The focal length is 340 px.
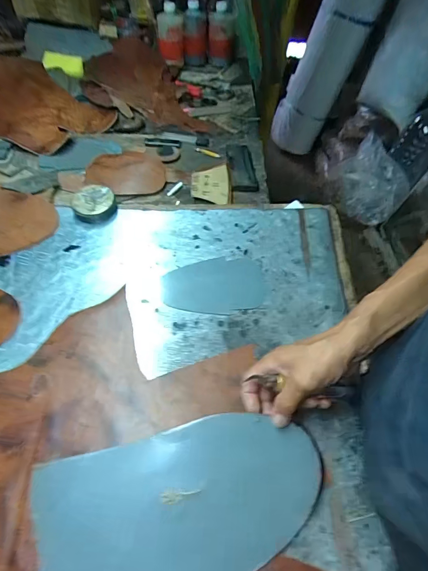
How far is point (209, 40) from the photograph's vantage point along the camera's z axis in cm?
98.3

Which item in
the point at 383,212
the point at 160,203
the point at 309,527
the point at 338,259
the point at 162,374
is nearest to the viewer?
the point at 309,527

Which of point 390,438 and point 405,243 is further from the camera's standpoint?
point 405,243

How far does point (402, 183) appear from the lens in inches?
62.27

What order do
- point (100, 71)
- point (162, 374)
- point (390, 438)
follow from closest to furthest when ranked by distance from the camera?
1. point (390, 438)
2. point (162, 374)
3. point (100, 71)

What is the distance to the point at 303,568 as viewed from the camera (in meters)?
0.347

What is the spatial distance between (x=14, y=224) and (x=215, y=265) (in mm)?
364

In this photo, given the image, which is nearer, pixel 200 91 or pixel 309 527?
pixel 309 527

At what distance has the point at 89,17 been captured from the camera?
99.8 cm

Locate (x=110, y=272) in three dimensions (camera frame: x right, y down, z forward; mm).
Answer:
(-167, -21, 557)

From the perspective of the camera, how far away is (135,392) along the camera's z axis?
443mm

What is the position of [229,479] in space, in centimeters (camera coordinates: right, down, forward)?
(1.7, 21.3, 37.7)

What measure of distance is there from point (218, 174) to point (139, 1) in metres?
0.725

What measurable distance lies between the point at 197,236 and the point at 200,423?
12.52 inches

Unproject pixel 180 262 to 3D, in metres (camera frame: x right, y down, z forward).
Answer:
(-0.055, -0.038, 0.568)

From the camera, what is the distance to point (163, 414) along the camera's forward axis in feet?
1.405

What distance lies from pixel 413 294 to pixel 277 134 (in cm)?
229.2

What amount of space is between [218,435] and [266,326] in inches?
6.84

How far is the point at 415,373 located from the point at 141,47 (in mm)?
1058

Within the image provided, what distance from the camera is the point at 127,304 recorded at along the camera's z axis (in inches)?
20.59

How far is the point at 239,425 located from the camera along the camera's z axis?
1.282 feet

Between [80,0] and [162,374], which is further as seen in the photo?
[80,0]

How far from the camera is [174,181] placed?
0.708 m
